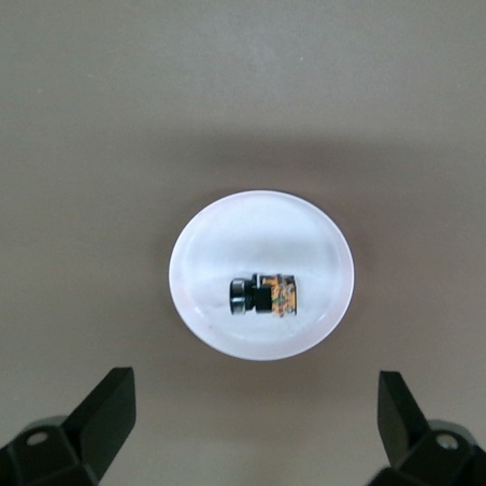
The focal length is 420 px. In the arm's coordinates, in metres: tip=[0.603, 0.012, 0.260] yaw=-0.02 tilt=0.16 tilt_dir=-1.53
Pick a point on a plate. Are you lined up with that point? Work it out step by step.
Plate: pixel (260, 212)
Spot straight below the gripper: (271, 217)
Error right in the picture: about -0.009 m
Error up in the picture: about 0.005 m
Picture right, in the arm's axes = (cos(yaw), sin(yaw)) = (cos(-0.02), sin(-0.02)) = (1.000, -0.020)
Picture up, in the arm's axes = (-sin(yaw), cos(yaw)) = (0.020, 1.000)
Move = error right * picture right + error up * picture up = -0.009 * (1.000, -0.020) + 0.005 * (0.020, 1.000) = (-0.009, 0.005) m
Goal = tip + move = (0.603, 0.012) + (-0.009, 0.005) = (0.594, 0.017) m
Distance to move = sqrt((-0.009)^2 + 0.005^2) = 0.010 m
Lined up (within 0.02 m)? 0.010 < 0.02, so yes
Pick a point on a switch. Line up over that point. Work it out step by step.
Switch: pixel (265, 296)
Spot straight below the gripper: (271, 217)
Error right in the picture: about -0.007 m
Error up in the picture: about -0.074 m
Picture right, in the arm's axes = (cos(yaw), sin(yaw)) = (cos(-0.02), sin(-0.02)) = (1.000, -0.020)
Picture up, in the arm's axes = (-sin(yaw), cos(yaw)) = (0.020, 1.000)
Move = error right * picture right + error up * picture up = -0.007 * (1.000, -0.020) + (-0.074) * (0.020, 1.000) = (-0.008, -0.074) m
Goal = tip + move = (0.603, 0.012) + (-0.008, -0.074) = (0.595, -0.062) m
Distance to move = sqrt((-0.008)^2 + (-0.074)^2) = 0.074 m
Lined up before moving (within 0.02 m)? 0.074 >= 0.02, so no
